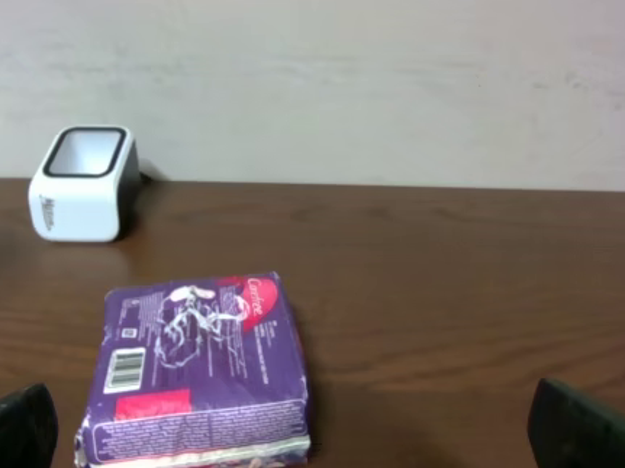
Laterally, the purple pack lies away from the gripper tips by 1.7 in left.
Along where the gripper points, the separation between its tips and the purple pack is 3.8 in.
